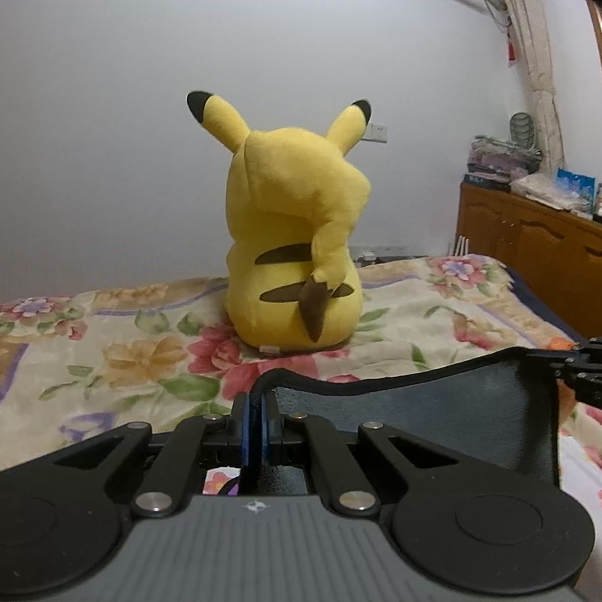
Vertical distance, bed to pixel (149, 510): 27.0 centimeters.
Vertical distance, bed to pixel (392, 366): 0.0 centimeters.
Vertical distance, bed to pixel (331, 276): 13.7 centimeters.
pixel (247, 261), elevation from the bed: 12.9 centimeters.
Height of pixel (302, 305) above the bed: 9.7 centimeters.
